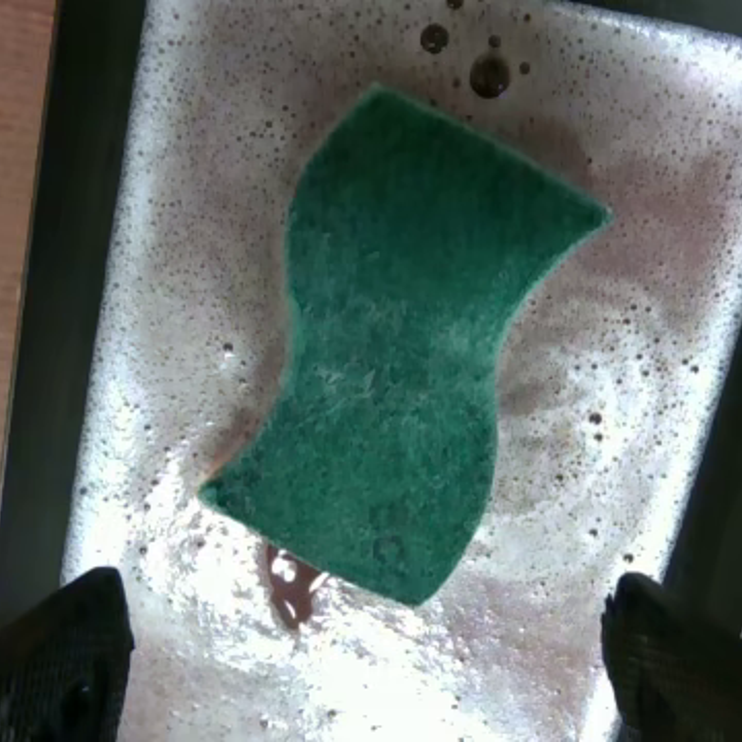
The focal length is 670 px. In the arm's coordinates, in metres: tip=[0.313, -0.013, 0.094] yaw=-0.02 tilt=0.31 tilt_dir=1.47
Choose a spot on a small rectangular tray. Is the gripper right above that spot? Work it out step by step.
Small rectangular tray: at (95, 310)
Spot straight below the gripper: (356, 466)
Error right in the picture ~ -0.071 m
Error up in the picture ~ 0.038 m
Picture right, in the arm's axes = (cos(yaw), sin(yaw)) = (cos(-0.02), sin(-0.02)) = (1.000, -0.020)
Picture up, in the arm's axes = (-sin(yaw), cos(yaw)) = (0.020, 1.000)
Move = error right * picture right + error up * picture up = -0.071 * (1.000, -0.020) + 0.038 * (0.020, 1.000) = (-0.070, 0.039) m
Target = tip + move = (0.313, -0.013) + (-0.070, 0.039) = (0.243, 0.026) m
Length of the move = sqrt((-0.070)**2 + 0.039**2) = 0.080 m
Lined up (within 0.02 m)? 0.080 >= 0.02, so no
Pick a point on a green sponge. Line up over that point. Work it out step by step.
Green sponge: at (405, 392)
Spot straight below the gripper: (356, 466)
Error right in the picture ~ 0.013 m
Error up in the picture ~ 0.019 m
Picture right, in the arm's axes = (cos(yaw), sin(yaw)) = (cos(-0.02), sin(-0.02)) = (1.000, -0.020)
Picture up, in the arm's axes = (-sin(yaw), cos(yaw)) = (0.020, 1.000)
Move = error right * picture right + error up * picture up = 0.013 * (1.000, -0.020) + 0.019 * (0.020, 1.000) = (0.013, 0.019) m
Target = tip + move = (0.313, -0.013) + (0.013, 0.019) = (0.326, 0.006) m
Length of the move = sqrt(0.013**2 + 0.019**2) = 0.023 m
Lined up before the move (within 0.02 m)? 0.023 >= 0.02, so no
